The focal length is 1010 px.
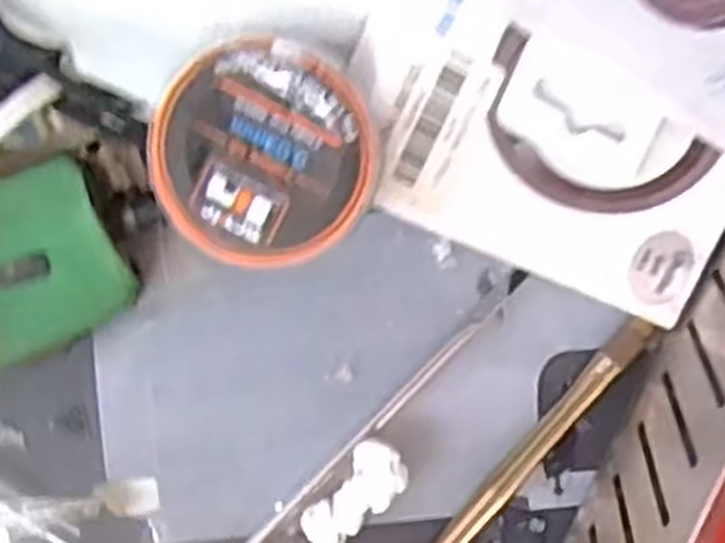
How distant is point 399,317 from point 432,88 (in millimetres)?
71

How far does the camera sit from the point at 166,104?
215 millimetres

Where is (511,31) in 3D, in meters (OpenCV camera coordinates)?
(0.033, -0.053, 0.224)

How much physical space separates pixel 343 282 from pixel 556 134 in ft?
0.23

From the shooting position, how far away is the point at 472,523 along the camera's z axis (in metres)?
0.28

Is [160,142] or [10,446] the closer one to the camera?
[160,142]

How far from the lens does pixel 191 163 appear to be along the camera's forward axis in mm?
217

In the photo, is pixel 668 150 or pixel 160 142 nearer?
pixel 160 142

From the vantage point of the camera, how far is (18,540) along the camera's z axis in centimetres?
26.5

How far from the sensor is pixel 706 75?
0.712 feet

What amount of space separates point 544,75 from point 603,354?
0.284 feet

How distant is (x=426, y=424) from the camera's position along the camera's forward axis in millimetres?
275

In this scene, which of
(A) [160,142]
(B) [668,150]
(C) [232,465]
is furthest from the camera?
(C) [232,465]

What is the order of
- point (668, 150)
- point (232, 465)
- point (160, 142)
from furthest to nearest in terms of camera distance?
point (232, 465)
point (668, 150)
point (160, 142)

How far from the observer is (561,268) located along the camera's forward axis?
0.25 meters

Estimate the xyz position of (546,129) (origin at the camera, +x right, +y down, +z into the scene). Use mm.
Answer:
(42, -32, 231)

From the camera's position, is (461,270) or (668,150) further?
(461,270)

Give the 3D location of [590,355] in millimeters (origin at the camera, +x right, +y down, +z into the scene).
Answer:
(65, 24, 283)

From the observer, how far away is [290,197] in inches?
8.53

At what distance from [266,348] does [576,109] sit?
100 millimetres

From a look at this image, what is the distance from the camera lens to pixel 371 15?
0.23 meters

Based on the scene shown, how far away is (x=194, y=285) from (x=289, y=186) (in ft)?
0.18

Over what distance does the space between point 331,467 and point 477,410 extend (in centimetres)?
4.3
